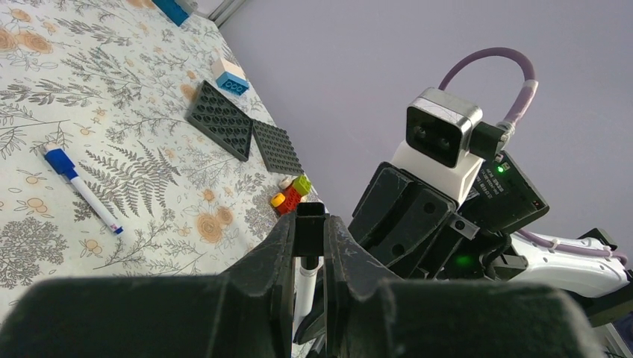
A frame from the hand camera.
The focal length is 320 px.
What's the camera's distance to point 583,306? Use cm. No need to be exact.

approximately 41 centimeters

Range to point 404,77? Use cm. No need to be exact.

approximately 72 centimeters

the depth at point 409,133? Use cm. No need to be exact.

approximately 22 centimeters

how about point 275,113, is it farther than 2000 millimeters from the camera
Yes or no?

no

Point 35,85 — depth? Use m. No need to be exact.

approximately 0.35 meters

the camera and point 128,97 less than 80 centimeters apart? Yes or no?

yes

